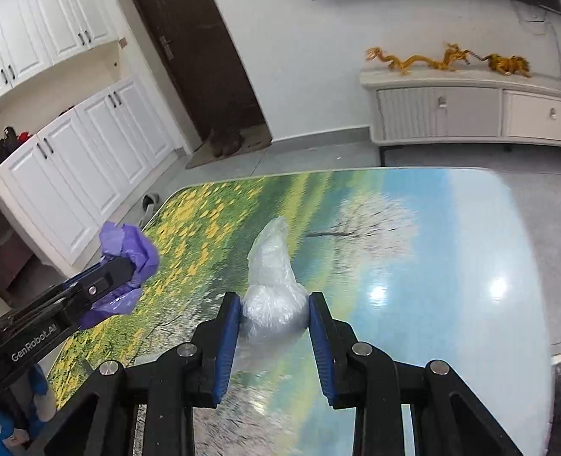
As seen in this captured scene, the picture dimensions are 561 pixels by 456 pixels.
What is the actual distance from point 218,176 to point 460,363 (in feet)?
5.384

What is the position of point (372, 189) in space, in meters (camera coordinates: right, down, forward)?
(0.116, -0.049, 0.313)

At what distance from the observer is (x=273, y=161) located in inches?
60.50

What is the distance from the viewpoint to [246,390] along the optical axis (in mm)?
183

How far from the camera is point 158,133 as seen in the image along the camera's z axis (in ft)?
6.710

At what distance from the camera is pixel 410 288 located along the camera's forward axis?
20.3 cm

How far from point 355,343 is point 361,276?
159 millimetres

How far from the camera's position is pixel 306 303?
4.47 inches

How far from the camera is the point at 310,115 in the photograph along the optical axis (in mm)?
1360

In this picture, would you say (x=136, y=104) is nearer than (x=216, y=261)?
No

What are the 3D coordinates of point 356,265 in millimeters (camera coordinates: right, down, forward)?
(73, 36, 242)

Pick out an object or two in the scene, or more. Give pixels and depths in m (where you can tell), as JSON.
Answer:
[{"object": "clear crumpled plastic bag", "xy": [270, 278]}, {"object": "dark door", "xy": [196, 47], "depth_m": 1.719}]

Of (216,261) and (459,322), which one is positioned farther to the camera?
(216,261)

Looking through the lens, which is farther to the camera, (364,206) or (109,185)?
(109,185)

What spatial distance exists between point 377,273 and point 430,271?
0.167ft

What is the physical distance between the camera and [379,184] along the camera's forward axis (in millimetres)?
315

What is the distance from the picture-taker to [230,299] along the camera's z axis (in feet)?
0.360

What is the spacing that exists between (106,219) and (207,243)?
66.40 inches
